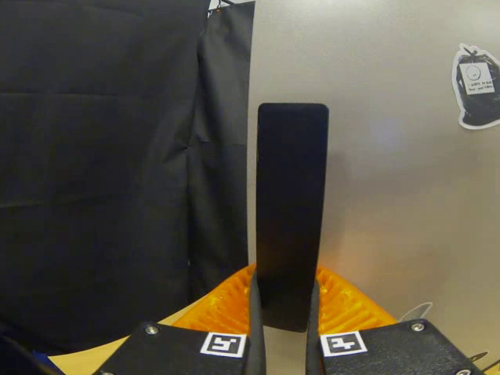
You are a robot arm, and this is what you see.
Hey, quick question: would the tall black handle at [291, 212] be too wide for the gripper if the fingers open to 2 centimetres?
Yes.
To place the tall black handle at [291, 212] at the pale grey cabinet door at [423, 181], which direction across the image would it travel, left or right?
right
